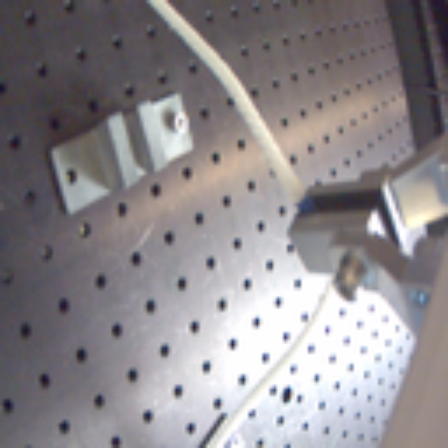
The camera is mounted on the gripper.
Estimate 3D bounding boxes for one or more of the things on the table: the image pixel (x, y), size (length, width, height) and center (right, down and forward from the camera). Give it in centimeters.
- gray metal bracket: [124, 148]; [8.8, 3.1, 2.8]; [-5.2, -3.3, 20.3] cm

